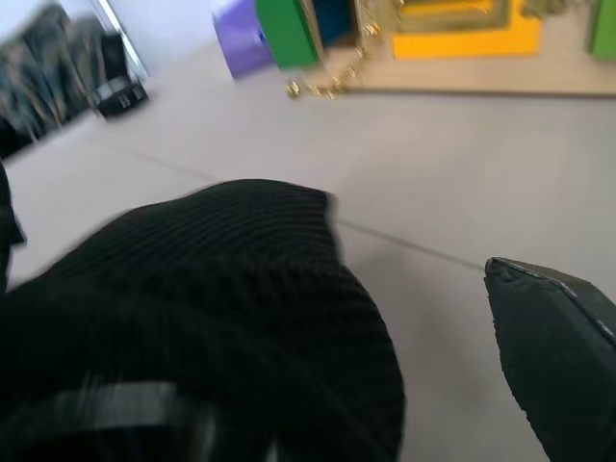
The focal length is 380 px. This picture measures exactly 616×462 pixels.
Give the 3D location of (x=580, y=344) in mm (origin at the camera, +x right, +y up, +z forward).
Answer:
(45, -18, 60)

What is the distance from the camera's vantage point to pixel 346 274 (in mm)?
91

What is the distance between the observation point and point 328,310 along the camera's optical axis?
0.264ft

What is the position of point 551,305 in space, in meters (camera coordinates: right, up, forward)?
(0.045, -0.014, 0.069)

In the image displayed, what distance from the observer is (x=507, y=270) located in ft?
0.28

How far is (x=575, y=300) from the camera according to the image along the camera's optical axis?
66 mm

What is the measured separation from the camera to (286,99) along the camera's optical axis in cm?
36.1

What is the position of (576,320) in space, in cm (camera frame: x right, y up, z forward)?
(4.6, -1.5, 6.4)

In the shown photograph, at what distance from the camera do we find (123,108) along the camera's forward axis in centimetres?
54.8

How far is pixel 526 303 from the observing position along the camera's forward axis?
0.07 metres

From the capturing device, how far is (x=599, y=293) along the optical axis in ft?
0.22

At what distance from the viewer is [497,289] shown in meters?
0.09
